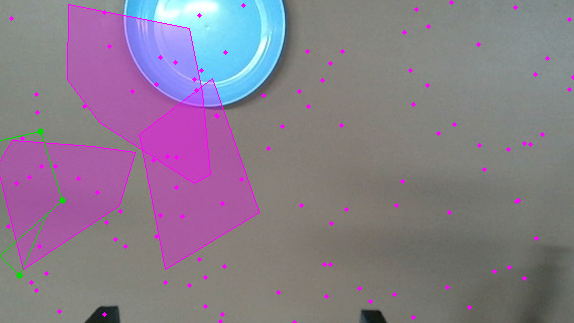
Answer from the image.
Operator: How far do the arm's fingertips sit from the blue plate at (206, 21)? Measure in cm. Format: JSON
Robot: {"result_cm": 43.7}
